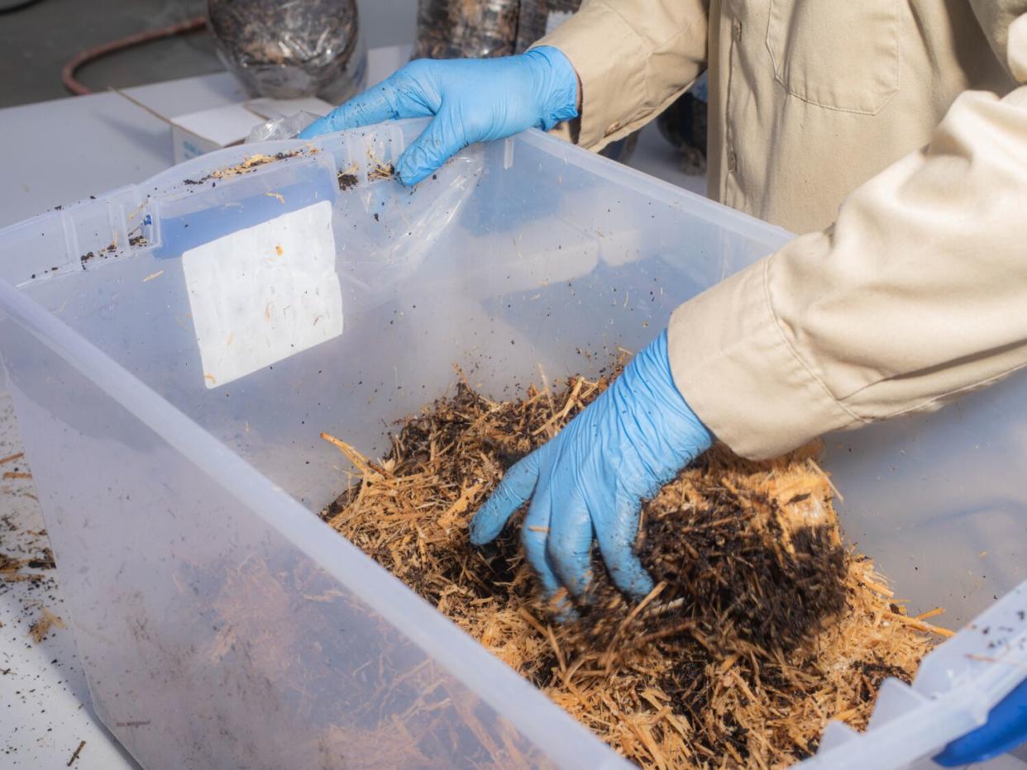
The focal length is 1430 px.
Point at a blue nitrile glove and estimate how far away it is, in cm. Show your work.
Location: (462, 102)
Edge pixels: (300, 134), (575, 83)
Span in pixels = √((575 − 300)² + (134 − 83)²) = 280 px
Actual span ≈ 20.4 cm
Depth = focal length × actual span ÷ span in pixels = 1430 × 20.4 ÷ 280 = 104.2 cm
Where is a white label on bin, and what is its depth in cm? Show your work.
Location: (264, 292)
Edge pixels: (203, 373), (330, 204)
Span in pixels = √((330 − 203)² + (373 − 204)²) = 211 px
Actual span ≈ 14.2 cm
Depth = focal length × actual span ÷ span in pixels = 1430 × 14.2 ÷ 211 = 96.2 cm
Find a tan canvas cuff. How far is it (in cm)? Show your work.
Location: (747, 371)
Edge pixels: (696, 297), (799, 444)
Span in pixels = √((799 − 696)² + (444 − 297)²) = 179 px
Actual span ≈ 10.5 cm
Depth = focal length × actual span ÷ span in pixels = 1430 × 10.5 ÷ 179 = 83.9 cm
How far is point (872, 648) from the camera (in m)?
0.939
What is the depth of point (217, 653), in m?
0.813
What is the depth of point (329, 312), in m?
1.014
